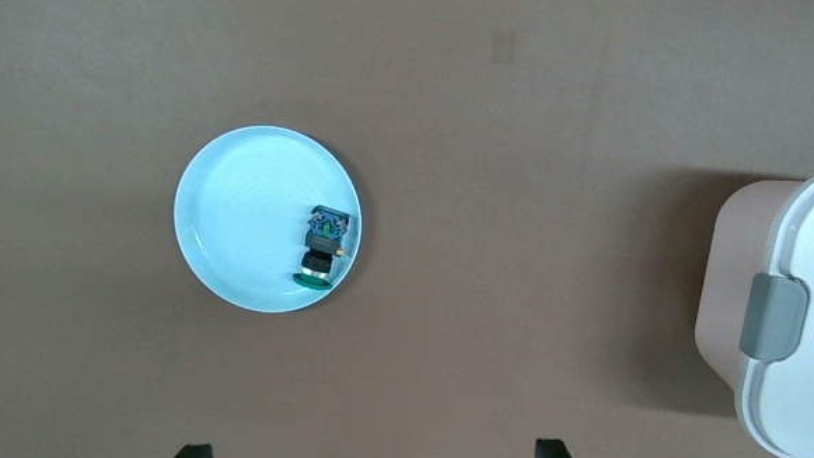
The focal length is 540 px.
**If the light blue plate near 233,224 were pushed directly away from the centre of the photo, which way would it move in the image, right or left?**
Left

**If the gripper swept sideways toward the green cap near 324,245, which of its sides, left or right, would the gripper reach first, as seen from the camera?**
Right

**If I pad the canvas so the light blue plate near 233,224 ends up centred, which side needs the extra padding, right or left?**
Left

